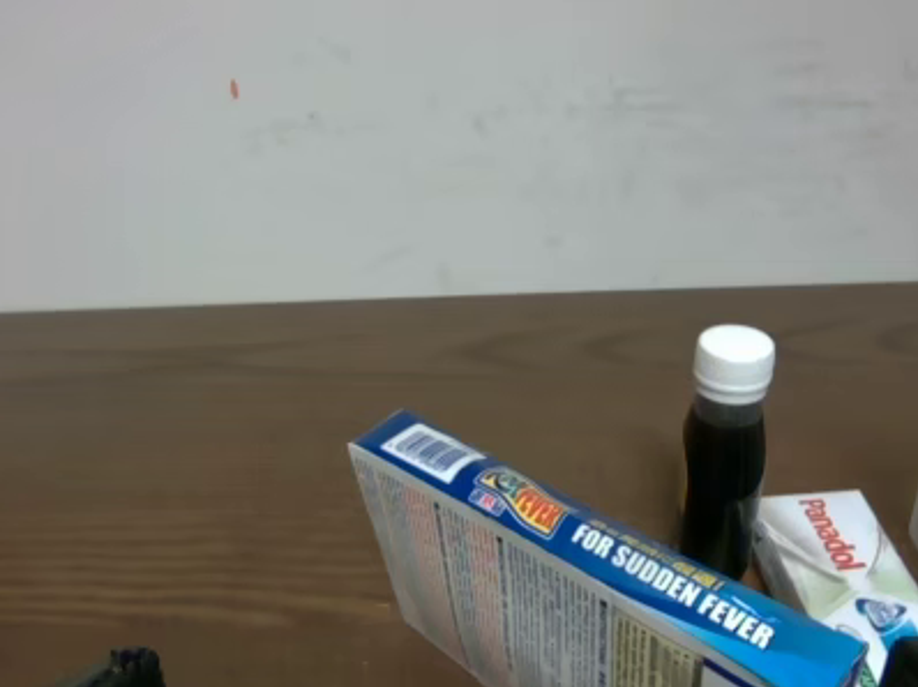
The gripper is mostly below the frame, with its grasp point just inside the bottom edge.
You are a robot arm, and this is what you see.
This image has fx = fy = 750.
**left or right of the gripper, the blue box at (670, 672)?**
right

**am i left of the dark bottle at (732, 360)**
yes

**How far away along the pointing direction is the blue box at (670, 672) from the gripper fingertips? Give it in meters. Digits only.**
0.077

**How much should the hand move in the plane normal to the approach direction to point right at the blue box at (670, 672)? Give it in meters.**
right: 0.044, then down: 0.075

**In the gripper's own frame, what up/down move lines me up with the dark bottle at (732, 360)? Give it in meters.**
down: 0.033

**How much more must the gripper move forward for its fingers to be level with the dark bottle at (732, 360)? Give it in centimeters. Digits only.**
19.1

